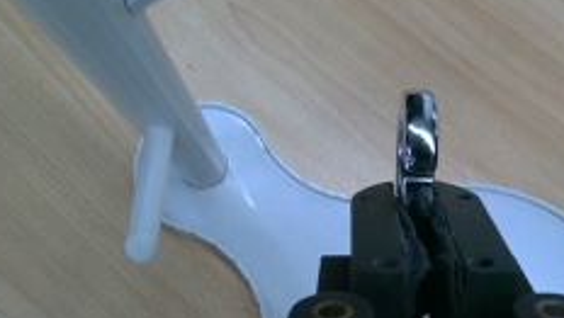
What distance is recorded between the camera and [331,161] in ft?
0.804

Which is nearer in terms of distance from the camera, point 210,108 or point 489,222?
point 489,222

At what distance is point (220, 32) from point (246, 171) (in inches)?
2.99

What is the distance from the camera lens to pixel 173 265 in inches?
9.32

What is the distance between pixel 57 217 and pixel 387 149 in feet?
0.493

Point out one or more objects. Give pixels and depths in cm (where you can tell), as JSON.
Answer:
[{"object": "pole", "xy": [81, 15], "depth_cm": 11.0}, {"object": "small shiny metal ring", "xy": [416, 144]}]

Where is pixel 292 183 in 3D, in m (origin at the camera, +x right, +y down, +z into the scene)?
(0.006, 0.011, 0.230)

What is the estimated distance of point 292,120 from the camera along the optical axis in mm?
252

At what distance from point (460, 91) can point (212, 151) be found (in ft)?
0.412

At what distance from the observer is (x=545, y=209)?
0.717ft

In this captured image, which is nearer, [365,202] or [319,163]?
[365,202]

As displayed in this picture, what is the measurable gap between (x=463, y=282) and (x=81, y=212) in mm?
206

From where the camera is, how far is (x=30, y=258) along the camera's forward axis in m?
0.243

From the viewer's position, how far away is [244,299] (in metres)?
0.230

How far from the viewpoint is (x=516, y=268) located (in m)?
0.075

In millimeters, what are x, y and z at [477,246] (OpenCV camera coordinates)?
(32, 14, 81)

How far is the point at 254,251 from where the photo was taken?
0.223m

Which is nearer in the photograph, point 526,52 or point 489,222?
point 489,222
